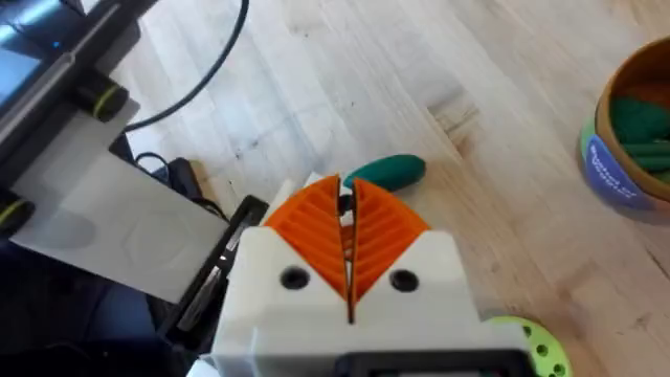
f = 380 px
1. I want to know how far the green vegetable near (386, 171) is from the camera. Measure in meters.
I'd estimate 0.393 meters.
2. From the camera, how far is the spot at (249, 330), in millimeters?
Its depth is about 100 millimeters.
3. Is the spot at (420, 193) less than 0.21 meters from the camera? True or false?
False
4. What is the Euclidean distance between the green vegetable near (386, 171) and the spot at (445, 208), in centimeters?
7.3 centimeters or so.
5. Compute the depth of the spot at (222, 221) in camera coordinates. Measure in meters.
It's 0.233 meters away.
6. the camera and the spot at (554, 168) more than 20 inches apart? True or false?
False
